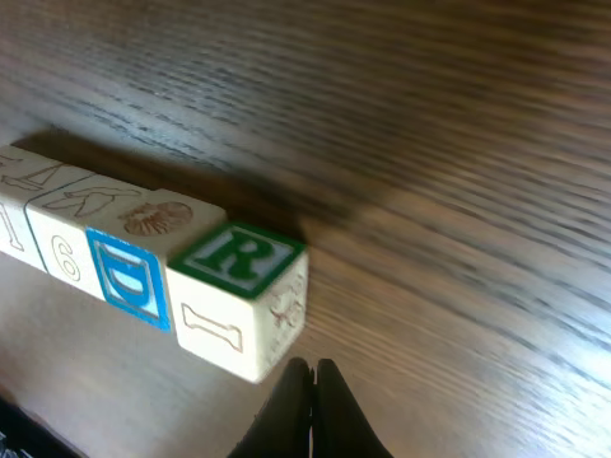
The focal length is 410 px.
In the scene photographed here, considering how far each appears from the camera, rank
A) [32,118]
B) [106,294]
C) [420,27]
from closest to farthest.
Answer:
[420,27] < [106,294] < [32,118]

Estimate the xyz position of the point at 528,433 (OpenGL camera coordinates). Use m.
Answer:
(0.063, -0.057, -0.114)

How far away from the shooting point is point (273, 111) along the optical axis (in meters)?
0.11

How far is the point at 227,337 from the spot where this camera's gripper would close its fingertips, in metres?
0.03

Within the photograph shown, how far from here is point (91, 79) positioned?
136 mm

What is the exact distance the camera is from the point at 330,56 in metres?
0.09

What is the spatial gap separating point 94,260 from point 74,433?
0.28m

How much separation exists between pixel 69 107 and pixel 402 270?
129mm

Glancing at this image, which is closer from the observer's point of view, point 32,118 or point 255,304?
point 255,304

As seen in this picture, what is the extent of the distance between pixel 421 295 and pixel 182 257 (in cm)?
6.5

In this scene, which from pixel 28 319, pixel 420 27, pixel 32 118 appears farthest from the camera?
pixel 28 319

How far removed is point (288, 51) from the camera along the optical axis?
0.10 m

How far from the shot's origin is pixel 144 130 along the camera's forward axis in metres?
0.14

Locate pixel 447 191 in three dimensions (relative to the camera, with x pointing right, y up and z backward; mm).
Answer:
(33, 9, -95)

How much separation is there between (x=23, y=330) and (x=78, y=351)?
0.208 feet

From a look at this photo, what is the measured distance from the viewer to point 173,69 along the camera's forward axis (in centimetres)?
11.8

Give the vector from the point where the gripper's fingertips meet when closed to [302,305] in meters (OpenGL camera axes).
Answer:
(-0.002, 0.010, -0.036)

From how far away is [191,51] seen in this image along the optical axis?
0.11 m

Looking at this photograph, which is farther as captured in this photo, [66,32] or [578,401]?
[66,32]

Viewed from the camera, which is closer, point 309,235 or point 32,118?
point 309,235

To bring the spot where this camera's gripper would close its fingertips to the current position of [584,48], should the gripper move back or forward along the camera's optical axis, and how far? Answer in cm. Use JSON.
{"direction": "back", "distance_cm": 2.4}

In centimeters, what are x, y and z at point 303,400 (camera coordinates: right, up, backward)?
(0.0, -3.1, -7.4)

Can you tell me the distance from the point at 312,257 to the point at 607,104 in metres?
0.08

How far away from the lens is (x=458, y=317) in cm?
10.9

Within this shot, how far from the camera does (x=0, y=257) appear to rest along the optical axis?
0.24 metres

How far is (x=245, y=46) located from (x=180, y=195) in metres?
0.06

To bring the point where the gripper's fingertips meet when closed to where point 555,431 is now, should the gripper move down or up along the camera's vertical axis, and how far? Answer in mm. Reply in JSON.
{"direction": "down", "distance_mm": 20}
